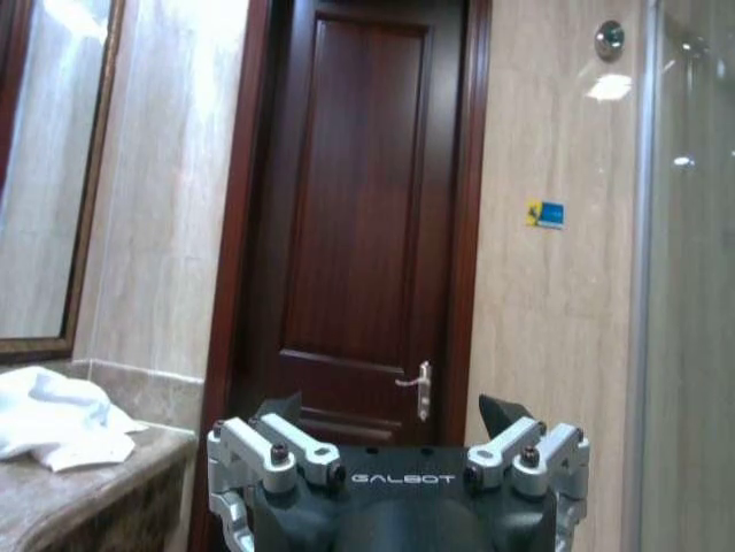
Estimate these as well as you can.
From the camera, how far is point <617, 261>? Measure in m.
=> 1.143 meters
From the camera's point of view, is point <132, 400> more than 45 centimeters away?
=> Yes
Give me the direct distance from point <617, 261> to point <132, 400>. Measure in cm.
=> 147.8 centimeters
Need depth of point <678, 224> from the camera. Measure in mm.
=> 1047 millimeters
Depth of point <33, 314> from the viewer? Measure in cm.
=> 109.1 centimeters
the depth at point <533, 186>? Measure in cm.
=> 116.8 centimeters
